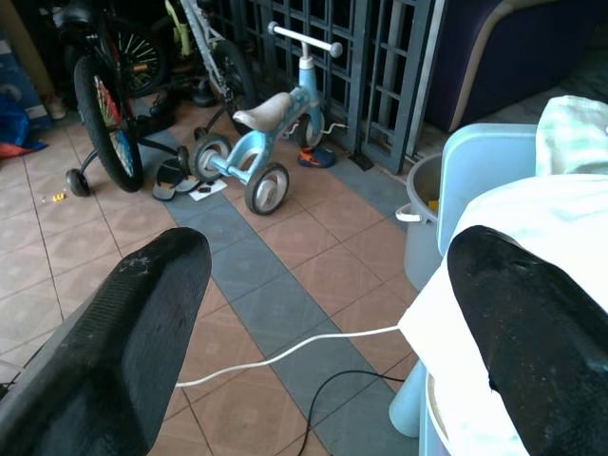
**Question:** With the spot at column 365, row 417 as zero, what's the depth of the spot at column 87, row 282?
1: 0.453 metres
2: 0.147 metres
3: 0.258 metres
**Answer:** 3

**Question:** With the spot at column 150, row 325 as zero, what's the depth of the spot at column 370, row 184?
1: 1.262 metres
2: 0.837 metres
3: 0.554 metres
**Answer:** 1

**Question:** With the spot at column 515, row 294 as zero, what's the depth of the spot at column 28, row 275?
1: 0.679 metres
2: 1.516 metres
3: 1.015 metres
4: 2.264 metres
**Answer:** 3

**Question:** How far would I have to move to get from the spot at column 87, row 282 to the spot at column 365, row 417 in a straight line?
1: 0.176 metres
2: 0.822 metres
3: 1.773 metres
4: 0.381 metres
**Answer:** 2

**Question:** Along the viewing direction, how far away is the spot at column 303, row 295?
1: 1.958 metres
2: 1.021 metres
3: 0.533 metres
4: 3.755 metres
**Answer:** 2

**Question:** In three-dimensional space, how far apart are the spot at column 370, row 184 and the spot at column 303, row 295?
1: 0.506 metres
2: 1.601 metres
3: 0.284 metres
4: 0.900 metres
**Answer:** 1

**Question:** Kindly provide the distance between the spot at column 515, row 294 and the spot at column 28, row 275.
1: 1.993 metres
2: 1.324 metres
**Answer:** 2

